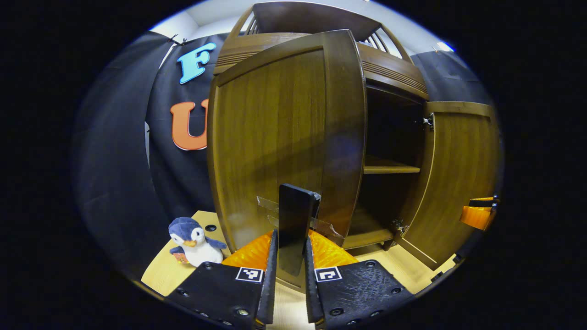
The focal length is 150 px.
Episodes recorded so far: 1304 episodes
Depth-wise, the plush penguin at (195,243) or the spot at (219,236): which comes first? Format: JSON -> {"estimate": "plush penguin at (195,243)"}
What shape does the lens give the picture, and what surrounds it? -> The fisheye lens gives a rounded, curved view surrounded by black.
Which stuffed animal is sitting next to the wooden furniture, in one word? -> Penguin
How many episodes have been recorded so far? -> So far, 1304 episodes have been recorded.
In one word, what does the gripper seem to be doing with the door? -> Opening
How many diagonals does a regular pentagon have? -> Five diagonals
